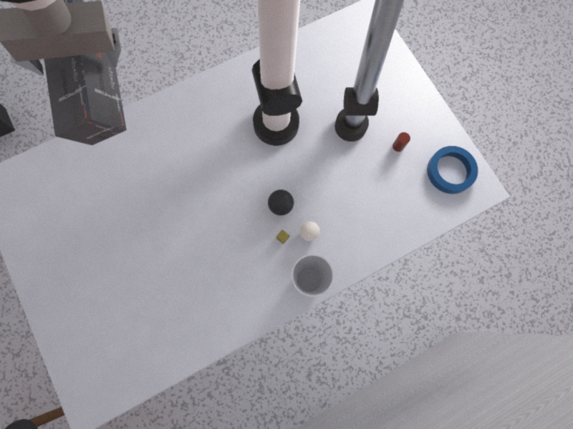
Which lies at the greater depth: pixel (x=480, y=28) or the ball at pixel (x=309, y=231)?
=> Pixel (x=480, y=28)
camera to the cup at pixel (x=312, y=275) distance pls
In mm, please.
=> About 927 mm
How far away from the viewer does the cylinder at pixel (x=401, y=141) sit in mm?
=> About 963 mm
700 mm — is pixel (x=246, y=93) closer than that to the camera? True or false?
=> False
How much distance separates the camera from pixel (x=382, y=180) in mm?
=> About 989 mm
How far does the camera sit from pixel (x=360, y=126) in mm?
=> About 982 mm
